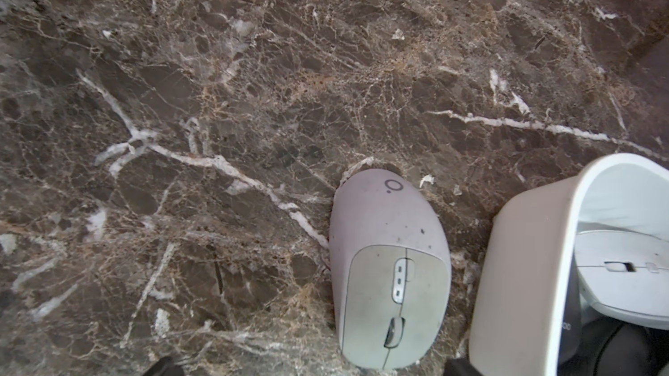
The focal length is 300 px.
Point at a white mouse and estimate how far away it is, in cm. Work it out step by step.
Location: (642, 281)
Endpoints: (633, 323), (651, 236)
Span in pixels = sqrt((651 - 633)^2 + (323 - 236)^2) = 89 px
Real span ≈ 6.1 cm
Depth = focal length * real span / span in pixels = 300 * 6.1 / 89 = 20.6 cm
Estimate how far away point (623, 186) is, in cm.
18.3
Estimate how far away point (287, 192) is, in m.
0.184
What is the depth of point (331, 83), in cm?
20.1
